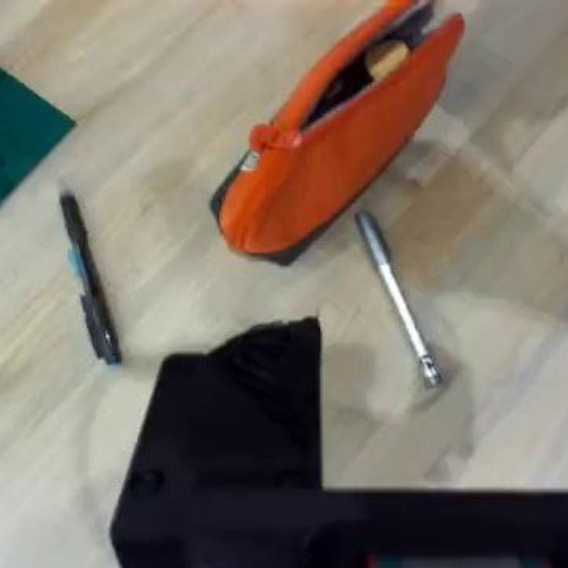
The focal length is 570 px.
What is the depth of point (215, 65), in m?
0.46
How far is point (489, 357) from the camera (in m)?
0.44
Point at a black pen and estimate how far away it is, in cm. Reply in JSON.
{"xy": [92, 276], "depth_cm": 41.1}
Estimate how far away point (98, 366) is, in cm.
40.3
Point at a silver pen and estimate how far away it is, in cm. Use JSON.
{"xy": [398, 300], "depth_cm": 42.9}
